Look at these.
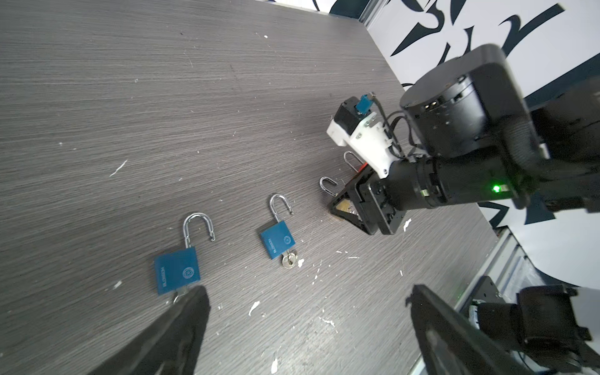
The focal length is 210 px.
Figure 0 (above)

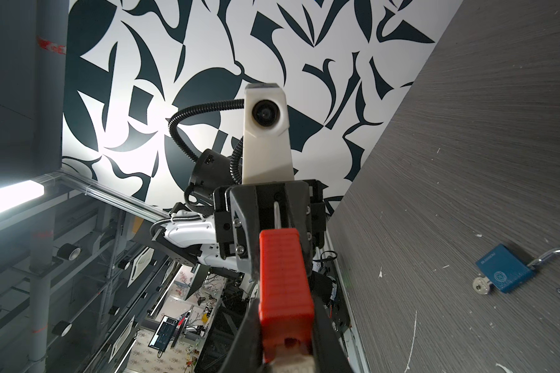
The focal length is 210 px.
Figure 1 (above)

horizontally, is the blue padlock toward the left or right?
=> right
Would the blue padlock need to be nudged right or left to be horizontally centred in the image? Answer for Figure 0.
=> right
